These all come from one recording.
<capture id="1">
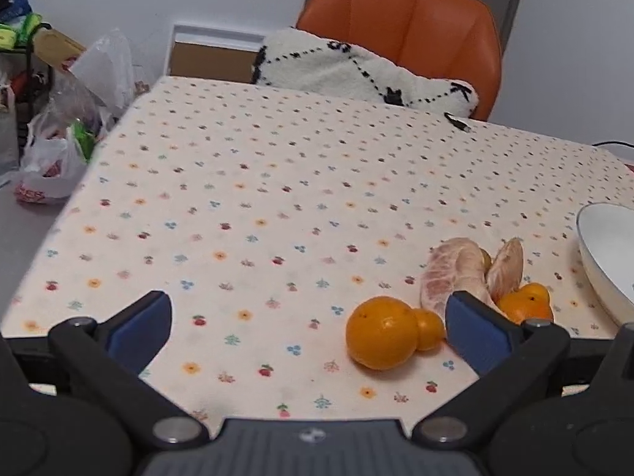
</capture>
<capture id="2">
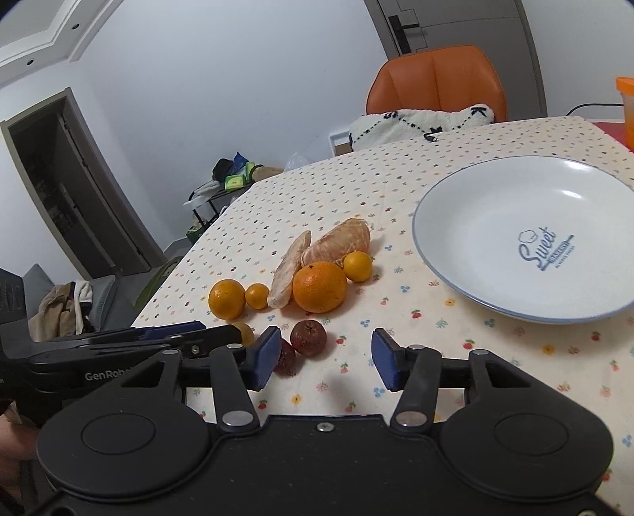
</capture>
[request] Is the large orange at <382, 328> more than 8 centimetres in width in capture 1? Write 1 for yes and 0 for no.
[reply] 0
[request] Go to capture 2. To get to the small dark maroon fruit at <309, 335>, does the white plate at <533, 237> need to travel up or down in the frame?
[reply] down
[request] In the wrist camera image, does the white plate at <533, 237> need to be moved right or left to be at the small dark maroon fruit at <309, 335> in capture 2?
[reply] left
